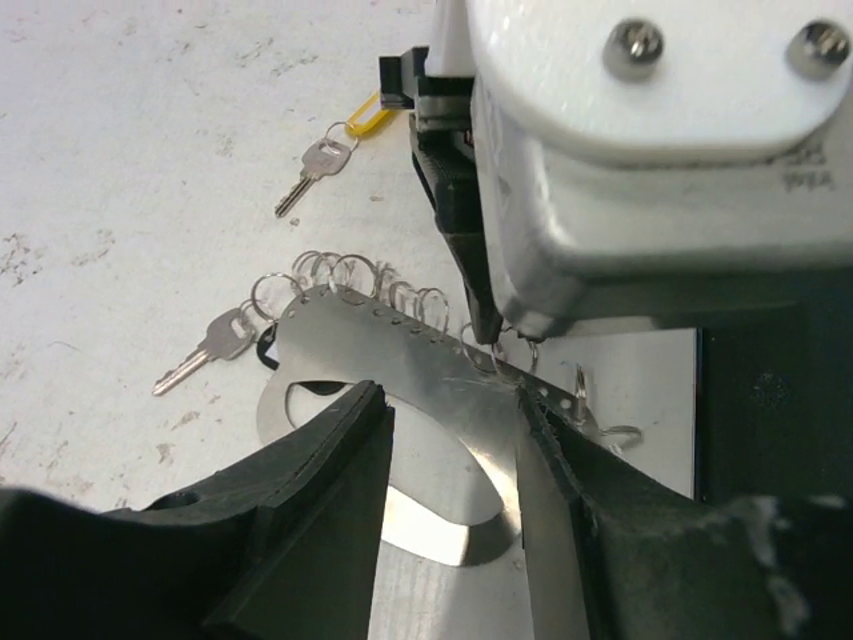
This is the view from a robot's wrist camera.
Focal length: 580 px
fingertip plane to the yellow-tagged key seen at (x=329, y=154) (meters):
0.186
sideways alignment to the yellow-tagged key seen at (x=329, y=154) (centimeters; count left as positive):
+7.1
